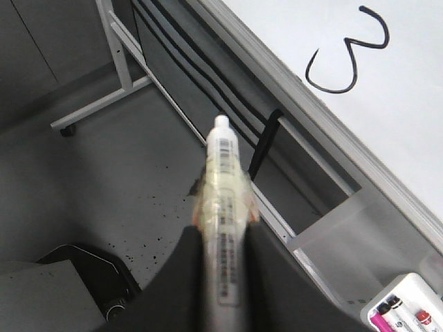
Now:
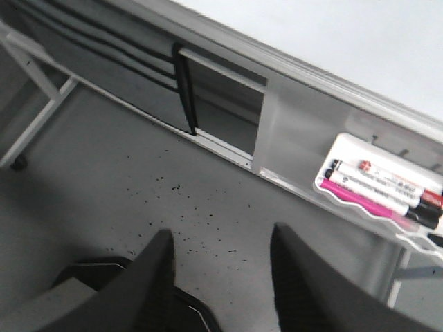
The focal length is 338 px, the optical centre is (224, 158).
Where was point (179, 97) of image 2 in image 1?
[253, 152]
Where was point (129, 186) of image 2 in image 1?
[155, 195]
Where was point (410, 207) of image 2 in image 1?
out of view
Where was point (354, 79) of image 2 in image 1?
out of view
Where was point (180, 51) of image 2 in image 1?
[279, 119]
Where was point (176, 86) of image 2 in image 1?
[255, 143]
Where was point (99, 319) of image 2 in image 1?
on the gripper
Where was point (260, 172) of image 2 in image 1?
[294, 251]
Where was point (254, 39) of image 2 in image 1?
[376, 159]
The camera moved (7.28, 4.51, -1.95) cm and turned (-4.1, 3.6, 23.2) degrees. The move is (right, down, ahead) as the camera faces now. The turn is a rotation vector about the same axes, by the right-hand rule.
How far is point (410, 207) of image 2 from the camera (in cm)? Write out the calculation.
Match in image 1: out of view, so can't triangulate
Depth by eye: about 41.8 cm
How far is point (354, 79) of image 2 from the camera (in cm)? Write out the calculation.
Match in image 1: out of view, so can't triangulate
Depth by eye: about 30.7 cm
